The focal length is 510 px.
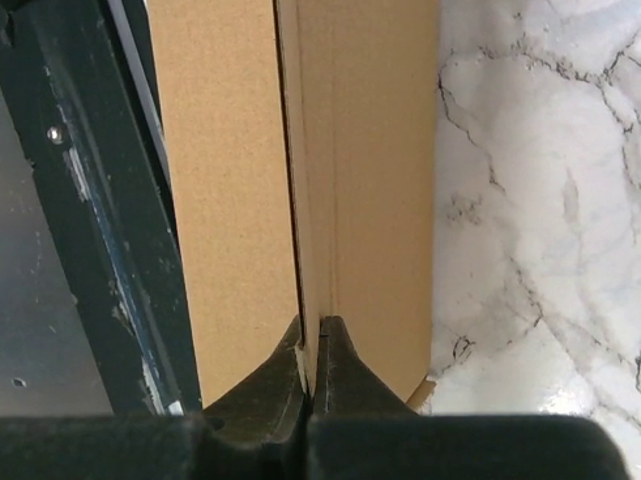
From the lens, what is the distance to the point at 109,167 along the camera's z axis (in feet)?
1.10

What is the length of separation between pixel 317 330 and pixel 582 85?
13.3cm

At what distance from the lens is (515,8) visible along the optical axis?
0.615 ft

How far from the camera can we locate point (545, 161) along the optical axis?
0.19m

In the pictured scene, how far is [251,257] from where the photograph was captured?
14.2 centimetres

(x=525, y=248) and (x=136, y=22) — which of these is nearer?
(x=525, y=248)

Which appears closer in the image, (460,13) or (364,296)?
(364,296)

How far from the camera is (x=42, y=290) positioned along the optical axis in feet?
1.34

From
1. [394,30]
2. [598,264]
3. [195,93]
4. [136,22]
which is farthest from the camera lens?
[136,22]

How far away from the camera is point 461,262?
0.710 feet

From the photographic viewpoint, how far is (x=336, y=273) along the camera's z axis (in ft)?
0.49

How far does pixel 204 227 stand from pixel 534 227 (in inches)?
4.99

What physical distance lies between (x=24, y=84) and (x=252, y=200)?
315 mm

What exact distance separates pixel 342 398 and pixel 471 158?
147 mm

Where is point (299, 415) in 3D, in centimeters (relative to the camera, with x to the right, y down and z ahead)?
(-0.3, 2.7, 7.9)

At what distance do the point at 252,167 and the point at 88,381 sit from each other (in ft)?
1.10

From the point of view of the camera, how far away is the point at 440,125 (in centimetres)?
21.1

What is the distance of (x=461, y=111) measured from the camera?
0.674ft

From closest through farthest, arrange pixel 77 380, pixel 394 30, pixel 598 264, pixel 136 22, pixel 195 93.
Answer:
pixel 195 93 → pixel 394 30 → pixel 598 264 → pixel 136 22 → pixel 77 380

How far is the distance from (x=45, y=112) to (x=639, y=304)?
37.2 cm

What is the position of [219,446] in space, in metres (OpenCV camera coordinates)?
(-0.008, 0.016, 0.040)

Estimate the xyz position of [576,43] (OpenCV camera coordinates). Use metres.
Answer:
(0.090, -0.069, 0.178)

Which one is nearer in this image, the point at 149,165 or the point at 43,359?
the point at 149,165
